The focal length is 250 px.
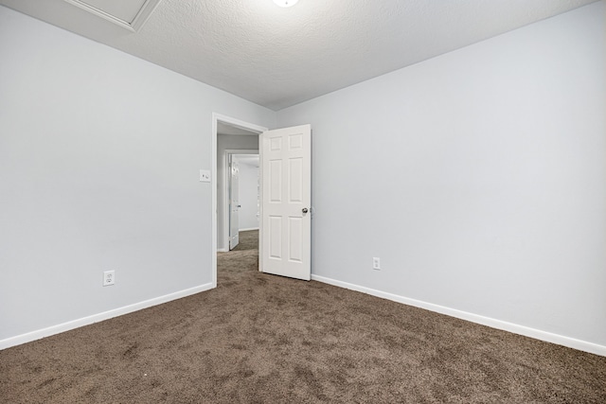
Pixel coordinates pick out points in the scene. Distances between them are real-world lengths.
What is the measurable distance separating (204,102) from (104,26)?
1.08 m

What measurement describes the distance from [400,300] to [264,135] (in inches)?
108

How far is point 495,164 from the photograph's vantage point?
6.73ft

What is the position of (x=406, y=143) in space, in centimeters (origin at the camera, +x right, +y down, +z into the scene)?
(108, -61, 255)

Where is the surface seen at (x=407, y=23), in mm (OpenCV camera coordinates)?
(806, -1378, 1887)

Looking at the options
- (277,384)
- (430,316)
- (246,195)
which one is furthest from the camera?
(246,195)

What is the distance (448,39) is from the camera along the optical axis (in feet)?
6.82

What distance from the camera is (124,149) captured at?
2279 millimetres

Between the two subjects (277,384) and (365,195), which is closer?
(277,384)

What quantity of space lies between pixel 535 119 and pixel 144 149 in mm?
3397

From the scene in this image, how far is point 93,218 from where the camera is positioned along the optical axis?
6.86ft

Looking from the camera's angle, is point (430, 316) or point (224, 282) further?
point (224, 282)

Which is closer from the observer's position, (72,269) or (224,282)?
(72,269)

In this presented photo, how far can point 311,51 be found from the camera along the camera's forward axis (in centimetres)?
225

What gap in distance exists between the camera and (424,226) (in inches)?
95.6

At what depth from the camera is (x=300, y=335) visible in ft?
6.25

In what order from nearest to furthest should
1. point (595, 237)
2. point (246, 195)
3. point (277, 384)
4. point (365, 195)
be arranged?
point (277, 384) → point (595, 237) → point (365, 195) → point (246, 195)

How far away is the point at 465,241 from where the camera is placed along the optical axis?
7.21ft

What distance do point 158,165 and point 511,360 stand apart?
3313 mm

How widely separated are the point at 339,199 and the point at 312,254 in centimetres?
86

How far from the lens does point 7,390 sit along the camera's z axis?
1324mm

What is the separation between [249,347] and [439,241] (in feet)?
6.24

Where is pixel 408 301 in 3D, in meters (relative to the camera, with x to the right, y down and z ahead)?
(1.08, 1.01, 2.50)
